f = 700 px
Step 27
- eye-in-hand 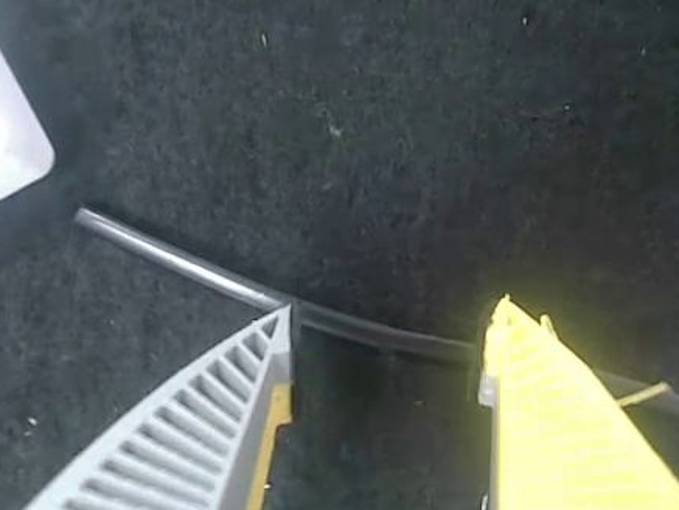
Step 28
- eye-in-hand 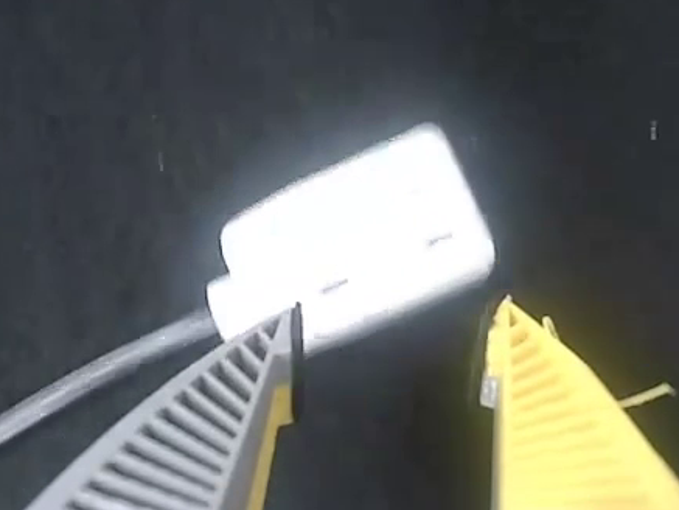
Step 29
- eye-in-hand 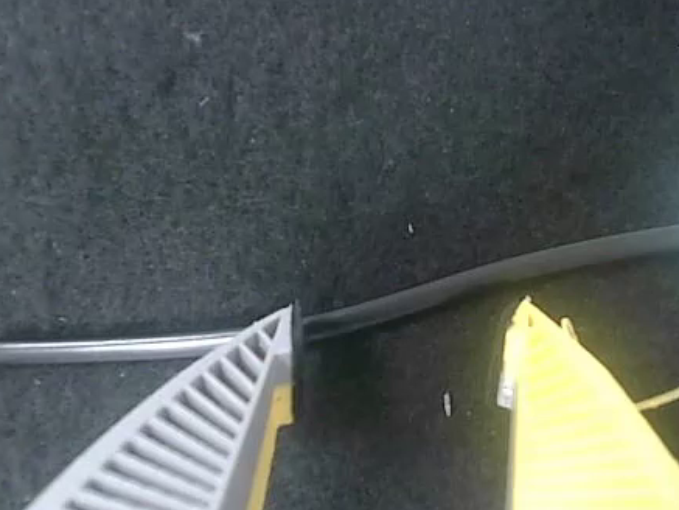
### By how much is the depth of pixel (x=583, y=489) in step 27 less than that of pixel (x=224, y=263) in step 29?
5 centimeters

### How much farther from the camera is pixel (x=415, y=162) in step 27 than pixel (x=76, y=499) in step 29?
6 centimeters

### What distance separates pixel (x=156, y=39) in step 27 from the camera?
14 centimeters

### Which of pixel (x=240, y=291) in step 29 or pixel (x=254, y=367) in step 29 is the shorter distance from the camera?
pixel (x=254, y=367) in step 29

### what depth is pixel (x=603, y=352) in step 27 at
15 centimeters

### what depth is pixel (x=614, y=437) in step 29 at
9 centimeters

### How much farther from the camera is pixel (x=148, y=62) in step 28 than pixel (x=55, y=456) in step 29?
4 centimeters

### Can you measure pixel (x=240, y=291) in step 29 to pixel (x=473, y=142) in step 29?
5 centimeters

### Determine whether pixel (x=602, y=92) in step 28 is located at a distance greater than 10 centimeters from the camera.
yes

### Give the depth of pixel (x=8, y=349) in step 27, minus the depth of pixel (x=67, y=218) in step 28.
-3 centimeters

